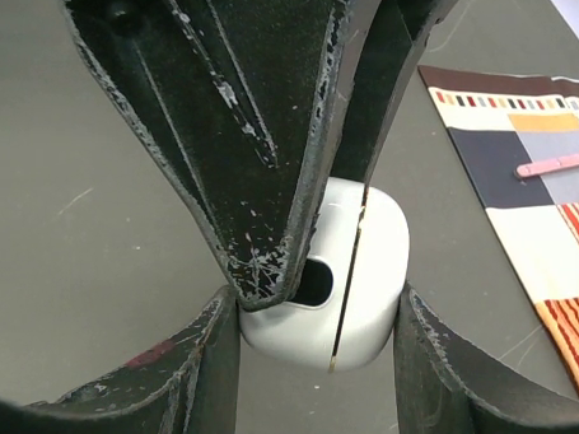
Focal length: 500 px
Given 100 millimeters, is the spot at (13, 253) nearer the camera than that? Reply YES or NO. NO
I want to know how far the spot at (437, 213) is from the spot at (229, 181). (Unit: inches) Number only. 12.6
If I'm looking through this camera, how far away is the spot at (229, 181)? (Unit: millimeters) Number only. 117
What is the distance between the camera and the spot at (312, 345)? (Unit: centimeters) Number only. 12.9
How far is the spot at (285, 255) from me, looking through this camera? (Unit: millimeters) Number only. 116
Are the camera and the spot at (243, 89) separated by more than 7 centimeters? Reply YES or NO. YES
